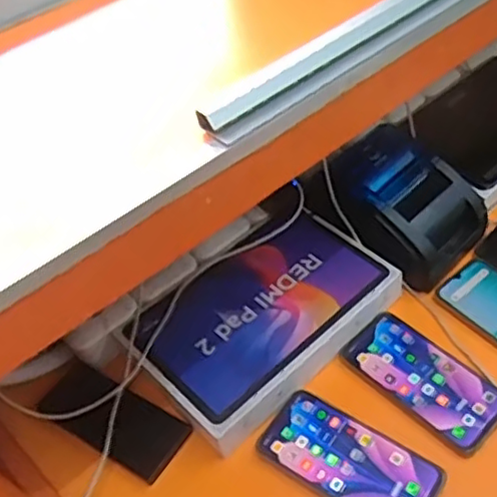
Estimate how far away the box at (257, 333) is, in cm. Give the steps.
Opposite edges: (174, 402), (352, 239)
Physical size ~ 26.1 cm
Size in pixels = sqrt((352 - 174)**2 + (402 - 239)**2) = 241 px
Focal length ~ 640 px
Depth = focal length * physical size / size in pixels = 640 * 26.1 / 241 = 69.3 cm
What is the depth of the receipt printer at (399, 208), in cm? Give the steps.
Opposite edges: (346, 147), (462, 257)
Physical size ~ 18.7 cm
Size in pixels = sqrt((462 - 346)**2 + (257 - 147)**2) = 160 px
Depth = focal length * physical size / size in pixels = 640 * 18.7 / 160 = 74.8 cm
